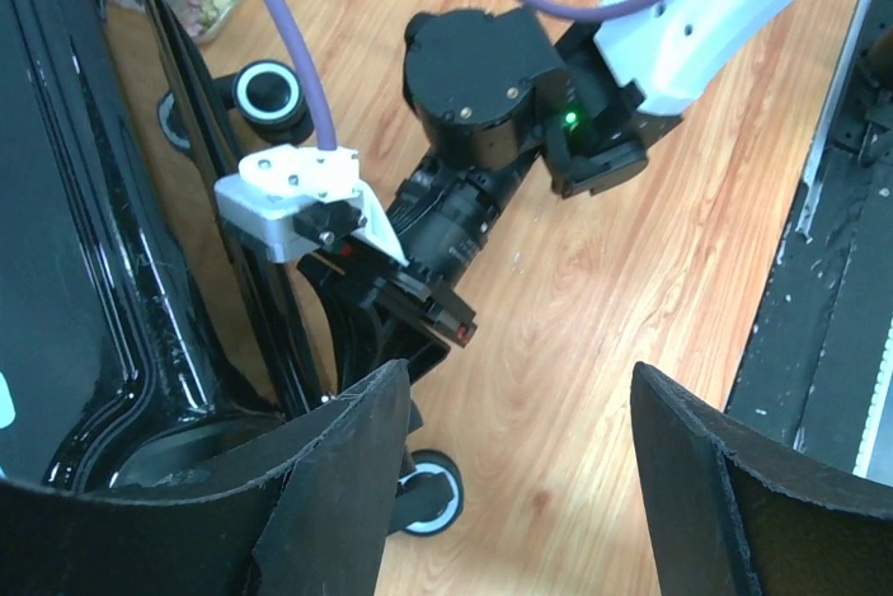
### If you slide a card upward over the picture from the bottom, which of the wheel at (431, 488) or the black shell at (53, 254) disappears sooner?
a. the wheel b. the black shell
a

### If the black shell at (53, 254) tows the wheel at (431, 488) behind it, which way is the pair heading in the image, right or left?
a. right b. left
b

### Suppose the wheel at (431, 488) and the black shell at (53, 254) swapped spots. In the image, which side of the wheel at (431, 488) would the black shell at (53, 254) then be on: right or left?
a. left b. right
b

